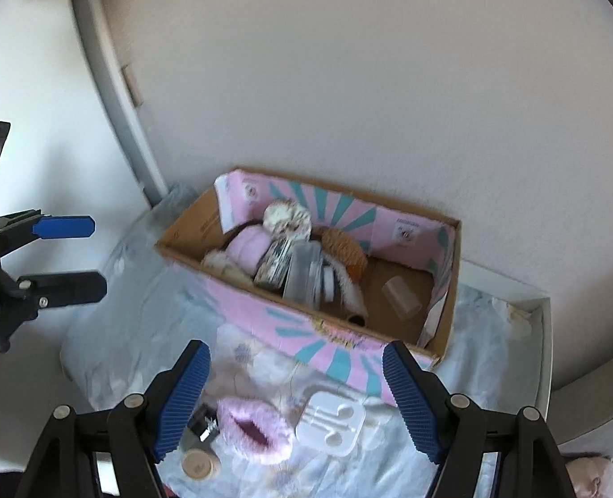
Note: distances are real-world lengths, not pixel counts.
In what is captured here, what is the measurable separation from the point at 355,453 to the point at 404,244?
0.800ft

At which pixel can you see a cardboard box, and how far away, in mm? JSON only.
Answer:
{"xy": [187, 232], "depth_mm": 331}

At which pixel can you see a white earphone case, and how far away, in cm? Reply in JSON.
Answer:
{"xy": [333, 421], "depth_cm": 22.8}

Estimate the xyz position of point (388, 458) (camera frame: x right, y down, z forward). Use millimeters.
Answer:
(82, 197, 197)

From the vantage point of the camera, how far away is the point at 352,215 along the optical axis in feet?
1.102

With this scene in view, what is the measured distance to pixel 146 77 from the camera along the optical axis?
1.046ft

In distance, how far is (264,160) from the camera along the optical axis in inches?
13.78

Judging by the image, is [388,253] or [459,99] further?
[388,253]

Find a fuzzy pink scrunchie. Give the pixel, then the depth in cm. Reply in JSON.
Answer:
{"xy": [252, 430], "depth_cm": 22.2}

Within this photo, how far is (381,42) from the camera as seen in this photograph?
0.668 ft

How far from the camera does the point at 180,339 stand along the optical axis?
0.314 meters

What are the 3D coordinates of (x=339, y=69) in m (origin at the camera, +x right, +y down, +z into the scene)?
(0.036, -0.185, 0.238)

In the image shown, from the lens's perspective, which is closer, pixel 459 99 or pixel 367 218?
pixel 459 99

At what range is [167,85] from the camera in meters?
0.321

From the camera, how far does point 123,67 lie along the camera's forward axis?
0.308 m

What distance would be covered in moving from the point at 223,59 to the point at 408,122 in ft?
0.759

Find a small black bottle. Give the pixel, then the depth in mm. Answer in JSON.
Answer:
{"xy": [201, 424], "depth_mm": 222}

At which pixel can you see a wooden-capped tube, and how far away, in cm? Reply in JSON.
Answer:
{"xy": [201, 464], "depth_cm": 19.6}

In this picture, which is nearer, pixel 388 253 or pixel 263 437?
pixel 263 437

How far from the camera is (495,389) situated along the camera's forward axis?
0.230 m

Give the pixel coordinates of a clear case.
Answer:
(304,269)

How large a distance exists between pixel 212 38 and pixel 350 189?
264 mm

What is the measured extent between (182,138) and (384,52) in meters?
0.314
